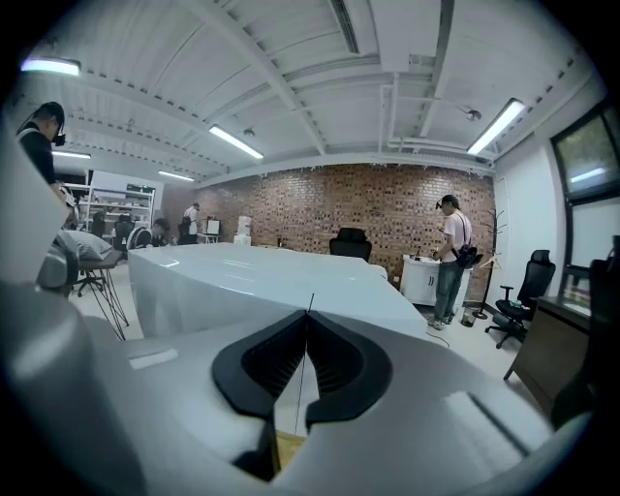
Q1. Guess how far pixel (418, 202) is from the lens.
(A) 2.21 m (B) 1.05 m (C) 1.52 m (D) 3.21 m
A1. A

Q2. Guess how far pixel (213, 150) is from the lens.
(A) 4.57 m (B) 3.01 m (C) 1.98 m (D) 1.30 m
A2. B

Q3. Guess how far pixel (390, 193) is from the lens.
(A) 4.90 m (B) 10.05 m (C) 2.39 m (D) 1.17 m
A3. C

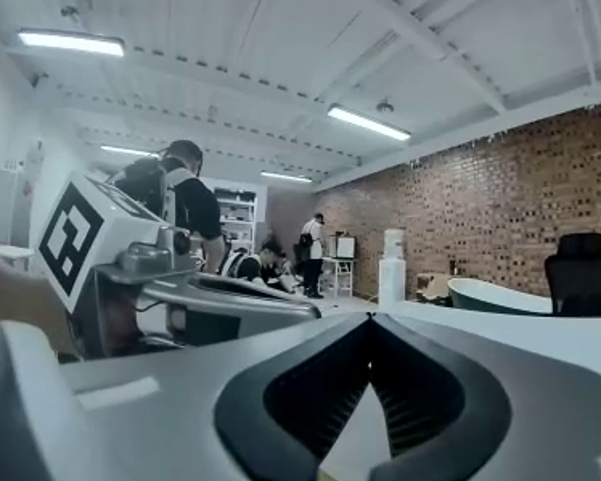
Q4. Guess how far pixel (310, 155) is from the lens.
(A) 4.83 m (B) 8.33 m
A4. A

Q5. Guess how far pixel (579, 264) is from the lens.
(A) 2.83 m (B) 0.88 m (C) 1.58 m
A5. B

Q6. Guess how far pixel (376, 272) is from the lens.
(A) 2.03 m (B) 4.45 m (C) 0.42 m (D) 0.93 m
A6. B

